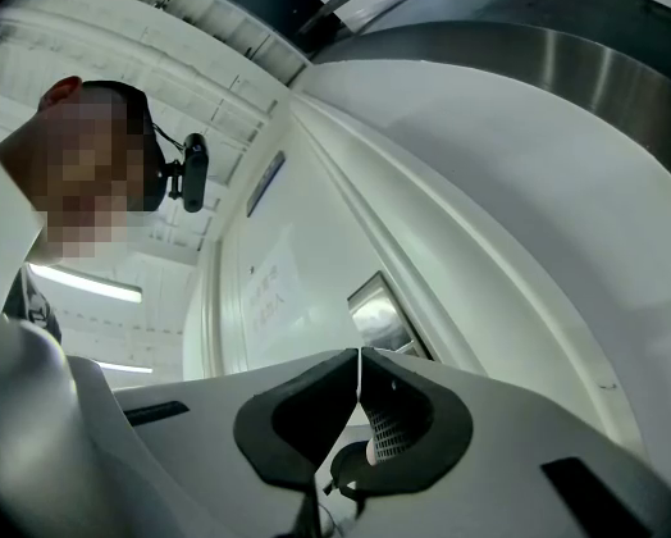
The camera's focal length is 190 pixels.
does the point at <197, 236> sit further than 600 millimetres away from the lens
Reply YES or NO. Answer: YES
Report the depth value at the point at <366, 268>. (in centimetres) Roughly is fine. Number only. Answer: 28
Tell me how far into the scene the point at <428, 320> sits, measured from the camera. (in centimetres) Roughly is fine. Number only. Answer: 17
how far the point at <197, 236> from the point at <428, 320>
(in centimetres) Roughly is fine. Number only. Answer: 180
